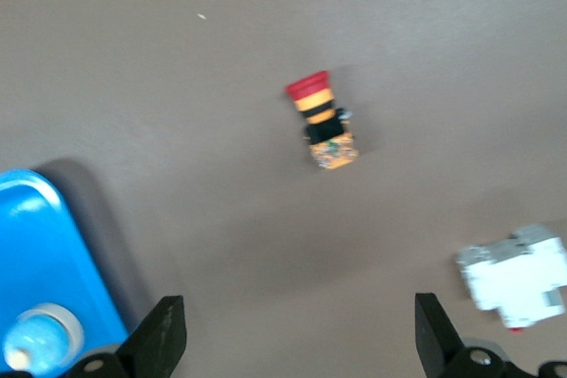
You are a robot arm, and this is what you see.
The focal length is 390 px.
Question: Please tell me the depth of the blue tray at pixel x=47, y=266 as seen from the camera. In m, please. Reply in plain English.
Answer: About 0.39 m.

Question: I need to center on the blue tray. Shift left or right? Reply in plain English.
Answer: I'd say left.

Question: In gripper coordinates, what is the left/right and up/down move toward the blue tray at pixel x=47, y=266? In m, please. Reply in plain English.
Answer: It's 0.27 m left and 0.07 m down in the gripper's frame.

